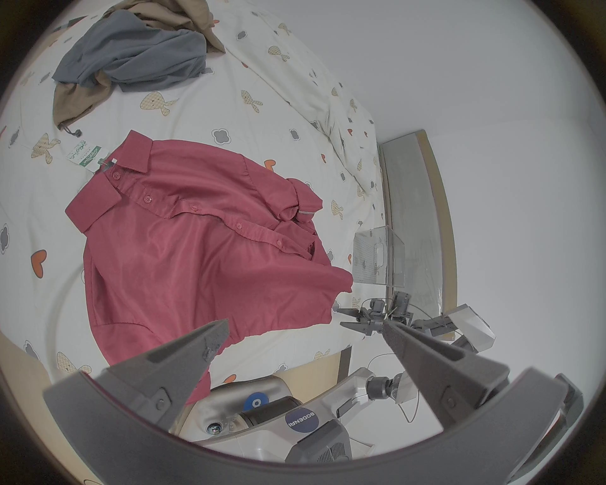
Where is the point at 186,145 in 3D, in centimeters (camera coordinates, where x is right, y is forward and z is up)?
(-20.3, 22.0, 17.0)

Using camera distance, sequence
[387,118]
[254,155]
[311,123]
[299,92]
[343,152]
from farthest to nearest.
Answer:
[387,118], [343,152], [311,123], [299,92], [254,155]

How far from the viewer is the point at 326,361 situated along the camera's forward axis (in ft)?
3.386

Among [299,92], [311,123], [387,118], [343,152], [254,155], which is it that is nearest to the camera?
[254,155]

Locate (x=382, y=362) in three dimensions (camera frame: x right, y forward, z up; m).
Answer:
(0.552, 0.902, -0.830)

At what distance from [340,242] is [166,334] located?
1.822 feet

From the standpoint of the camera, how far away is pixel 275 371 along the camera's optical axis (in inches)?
13.63

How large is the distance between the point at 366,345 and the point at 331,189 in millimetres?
1100

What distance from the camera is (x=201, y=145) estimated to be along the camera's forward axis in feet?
0.788

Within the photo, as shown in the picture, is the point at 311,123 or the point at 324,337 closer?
the point at 324,337

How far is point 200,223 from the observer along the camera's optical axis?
0.774 ft

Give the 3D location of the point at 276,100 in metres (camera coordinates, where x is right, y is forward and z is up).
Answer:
(-0.089, 0.437, 0.475)

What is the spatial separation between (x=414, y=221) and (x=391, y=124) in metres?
0.791

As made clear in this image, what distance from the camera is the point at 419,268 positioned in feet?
2.797

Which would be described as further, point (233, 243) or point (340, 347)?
point (340, 347)

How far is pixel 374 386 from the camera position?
40.8 centimetres

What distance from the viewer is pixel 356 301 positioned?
2.114 feet

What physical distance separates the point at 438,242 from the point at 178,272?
1.158 metres

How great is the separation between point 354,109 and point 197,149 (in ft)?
3.378

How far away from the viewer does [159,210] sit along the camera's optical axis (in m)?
0.204

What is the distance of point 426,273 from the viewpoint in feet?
2.684

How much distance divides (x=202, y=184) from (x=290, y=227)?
203 mm

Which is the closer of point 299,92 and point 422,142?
point 299,92
